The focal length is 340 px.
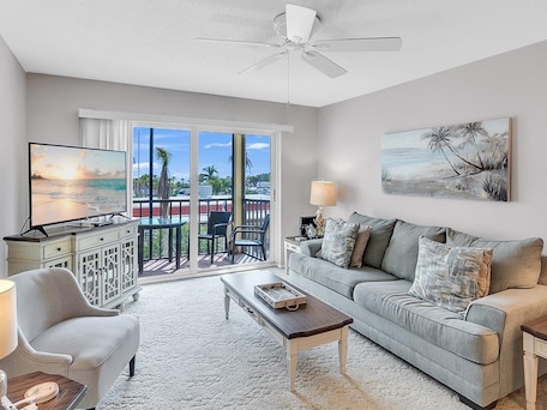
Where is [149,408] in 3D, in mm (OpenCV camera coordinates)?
(-757, 1236, 2138)

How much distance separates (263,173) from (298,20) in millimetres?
3330

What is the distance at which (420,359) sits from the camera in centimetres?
243

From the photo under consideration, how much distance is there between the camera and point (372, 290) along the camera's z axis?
286 centimetres

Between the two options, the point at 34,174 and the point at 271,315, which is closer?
the point at 271,315

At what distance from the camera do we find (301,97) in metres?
4.58

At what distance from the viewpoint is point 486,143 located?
297 cm

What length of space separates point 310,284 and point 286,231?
1.56 m

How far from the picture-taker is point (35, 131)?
3662 mm

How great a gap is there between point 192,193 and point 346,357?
2.95 meters

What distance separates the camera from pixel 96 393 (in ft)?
6.07

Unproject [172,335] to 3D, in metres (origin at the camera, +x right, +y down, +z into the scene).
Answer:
(-0.90, 1.15, 3.06)

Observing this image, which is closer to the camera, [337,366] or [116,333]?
[116,333]

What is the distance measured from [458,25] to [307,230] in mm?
3004

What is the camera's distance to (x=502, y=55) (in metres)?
2.82

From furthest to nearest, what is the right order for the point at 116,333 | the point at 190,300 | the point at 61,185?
the point at 190,300 → the point at 61,185 → the point at 116,333

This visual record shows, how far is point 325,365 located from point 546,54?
9.70 feet

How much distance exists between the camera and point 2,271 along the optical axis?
2844mm

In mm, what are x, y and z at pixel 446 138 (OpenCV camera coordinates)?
(1736, -671, 3304)

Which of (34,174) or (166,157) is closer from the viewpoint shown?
(34,174)

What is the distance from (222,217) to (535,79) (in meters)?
3.82

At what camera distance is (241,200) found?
199 inches

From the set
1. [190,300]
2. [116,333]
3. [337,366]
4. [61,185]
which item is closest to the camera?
[116,333]
